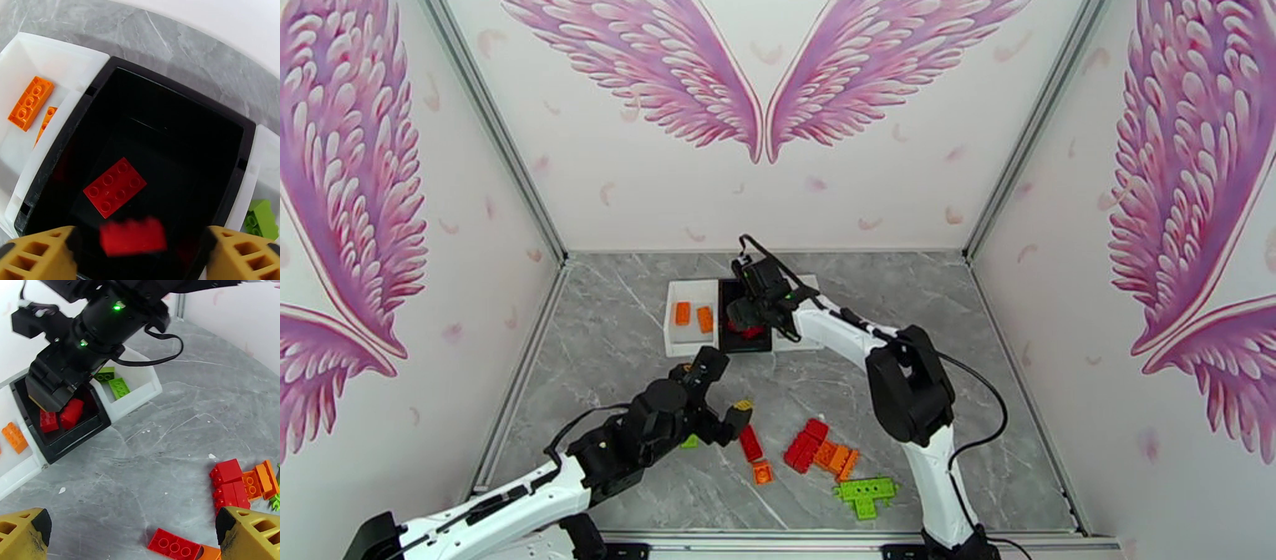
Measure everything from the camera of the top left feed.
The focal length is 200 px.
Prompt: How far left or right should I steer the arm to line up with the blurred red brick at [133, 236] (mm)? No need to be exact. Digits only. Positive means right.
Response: -7

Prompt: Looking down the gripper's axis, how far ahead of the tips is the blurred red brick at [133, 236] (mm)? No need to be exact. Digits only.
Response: 32

